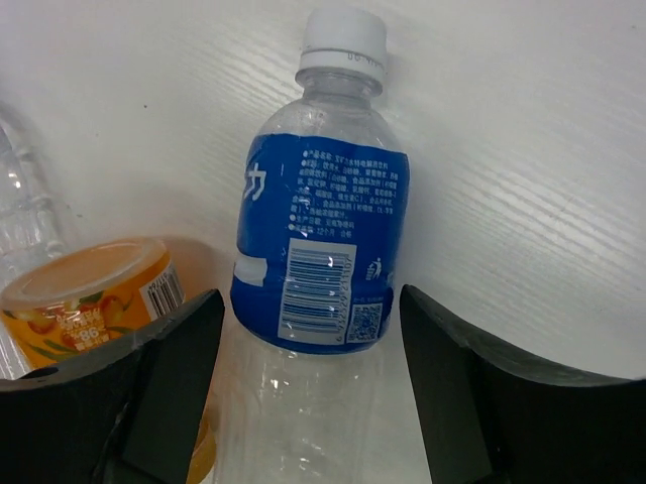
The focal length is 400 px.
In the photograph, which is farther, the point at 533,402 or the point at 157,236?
the point at 157,236

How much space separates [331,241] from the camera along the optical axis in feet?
0.422

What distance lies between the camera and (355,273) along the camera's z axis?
0.134m

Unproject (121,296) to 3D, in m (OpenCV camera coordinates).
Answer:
(-0.072, 0.018, 0.141)

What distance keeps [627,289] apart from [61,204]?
10.74 inches

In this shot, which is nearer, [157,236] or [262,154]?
[262,154]

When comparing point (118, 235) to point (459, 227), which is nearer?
point (459, 227)

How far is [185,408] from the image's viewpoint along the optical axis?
0.107 meters

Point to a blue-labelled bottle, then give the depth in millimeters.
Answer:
(323,243), 128 millimeters

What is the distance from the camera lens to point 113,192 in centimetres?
19.9

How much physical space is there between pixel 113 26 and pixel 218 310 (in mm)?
146

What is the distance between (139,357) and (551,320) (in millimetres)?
170

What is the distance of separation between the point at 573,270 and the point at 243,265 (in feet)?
0.464

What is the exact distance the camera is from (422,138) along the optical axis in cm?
17.2

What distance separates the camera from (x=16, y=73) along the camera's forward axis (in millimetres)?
195

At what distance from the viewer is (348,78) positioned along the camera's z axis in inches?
5.56

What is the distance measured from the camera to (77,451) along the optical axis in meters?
0.063

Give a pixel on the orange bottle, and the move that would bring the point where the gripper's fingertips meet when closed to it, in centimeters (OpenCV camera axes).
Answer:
(92, 297), offset (-7.5, -0.1, -1.3)

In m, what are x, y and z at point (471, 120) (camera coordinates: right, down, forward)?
(0.062, -0.053, 0.168)
